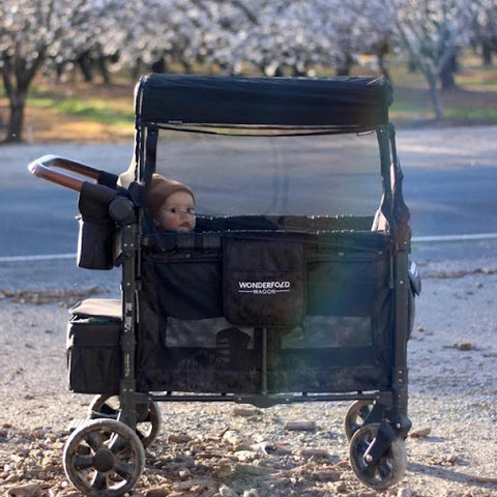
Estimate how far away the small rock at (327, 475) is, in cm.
460.9
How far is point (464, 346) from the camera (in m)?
7.012
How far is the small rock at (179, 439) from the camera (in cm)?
513.7
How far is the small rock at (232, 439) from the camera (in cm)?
517.6
